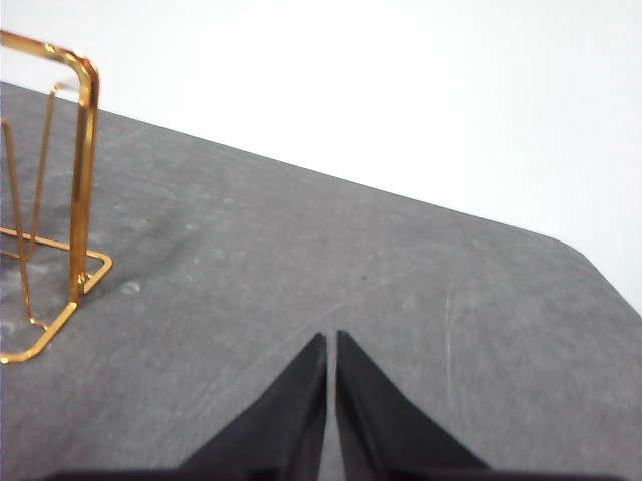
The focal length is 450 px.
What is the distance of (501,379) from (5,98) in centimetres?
72.5

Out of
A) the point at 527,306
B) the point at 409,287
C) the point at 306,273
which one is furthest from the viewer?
the point at 527,306

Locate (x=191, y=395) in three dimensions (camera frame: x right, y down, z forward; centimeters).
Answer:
(-8.7, 9.9, 28.8)

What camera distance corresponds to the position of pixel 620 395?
422mm

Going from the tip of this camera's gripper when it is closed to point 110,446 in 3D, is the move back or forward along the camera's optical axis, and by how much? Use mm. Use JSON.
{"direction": "forward", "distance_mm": 121}

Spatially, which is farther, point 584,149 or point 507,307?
point 584,149

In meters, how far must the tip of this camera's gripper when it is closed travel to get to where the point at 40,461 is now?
0.20

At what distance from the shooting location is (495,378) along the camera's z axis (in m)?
0.39

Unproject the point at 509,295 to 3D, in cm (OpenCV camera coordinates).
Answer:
(21.5, 6.7, 54.1)

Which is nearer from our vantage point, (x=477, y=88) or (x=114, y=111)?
(x=477, y=88)

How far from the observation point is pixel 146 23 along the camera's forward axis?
2.146 feet

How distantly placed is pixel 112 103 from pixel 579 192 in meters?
0.75

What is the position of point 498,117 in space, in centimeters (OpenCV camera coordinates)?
(25.4, -18.3, 68.3)

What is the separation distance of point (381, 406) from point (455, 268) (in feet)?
1.66

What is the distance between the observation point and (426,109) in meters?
0.68

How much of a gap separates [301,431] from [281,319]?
304mm

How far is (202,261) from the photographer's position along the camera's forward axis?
42.2 centimetres

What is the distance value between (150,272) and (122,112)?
0.43m

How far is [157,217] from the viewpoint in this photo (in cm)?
46.9

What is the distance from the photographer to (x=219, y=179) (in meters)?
0.60

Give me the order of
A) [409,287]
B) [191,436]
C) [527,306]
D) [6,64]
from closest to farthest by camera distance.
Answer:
[191,436] → [409,287] → [527,306] → [6,64]

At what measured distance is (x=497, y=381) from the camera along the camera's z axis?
38.8 cm

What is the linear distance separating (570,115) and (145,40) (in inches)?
24.97

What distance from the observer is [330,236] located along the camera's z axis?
0.54 m

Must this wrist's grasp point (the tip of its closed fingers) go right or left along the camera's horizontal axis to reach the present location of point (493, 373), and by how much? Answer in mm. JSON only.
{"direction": "right", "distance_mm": 142}

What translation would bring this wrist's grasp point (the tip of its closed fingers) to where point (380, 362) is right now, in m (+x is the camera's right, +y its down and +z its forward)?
(0.041, 0.071, 0.244)

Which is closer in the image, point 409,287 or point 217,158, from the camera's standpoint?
point 409,287
